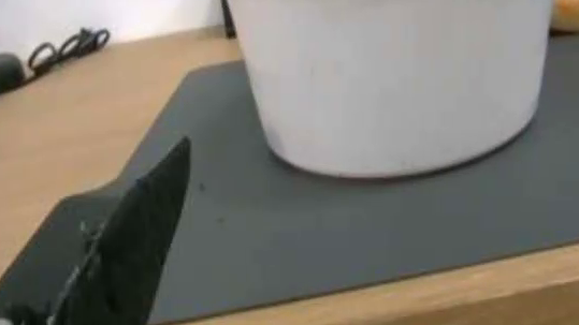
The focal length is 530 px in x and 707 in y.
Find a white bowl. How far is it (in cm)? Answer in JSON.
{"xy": [393, 40], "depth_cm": 26.9}
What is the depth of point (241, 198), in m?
0.323
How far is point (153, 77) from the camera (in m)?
0.606
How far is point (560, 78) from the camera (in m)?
0.407
